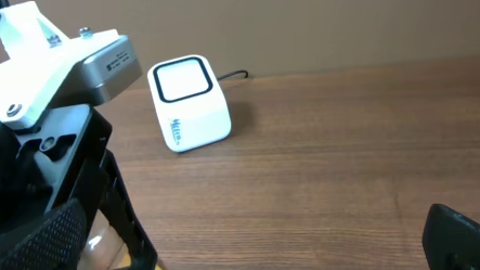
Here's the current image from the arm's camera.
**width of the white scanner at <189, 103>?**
Best guess: 9.0 cm.

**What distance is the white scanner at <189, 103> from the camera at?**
45.2 cm from the camera.

